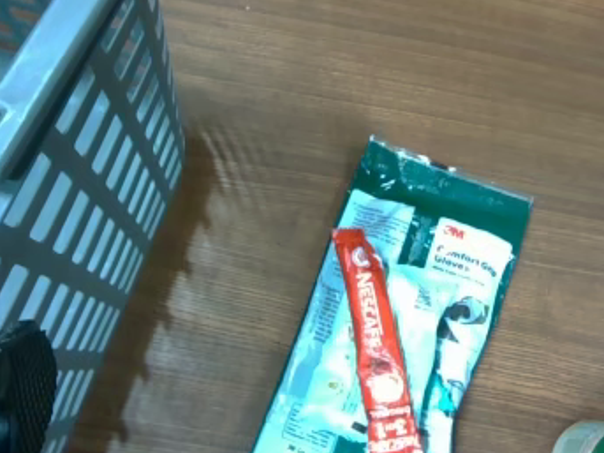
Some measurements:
In the tool frame, the up-or-down offset from the tool line to the orange pack is 23.3 centimetres down.
Aligning the TCP with the grey basket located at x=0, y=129 requires a shift to the left.
The lateral shift required before the jaws line up with the orange pack is 0.7 centimetres right.
Measured in the wrist cam image, the grey basket's vertical distance from the end effector's aim line is 0.8 centimetres up.
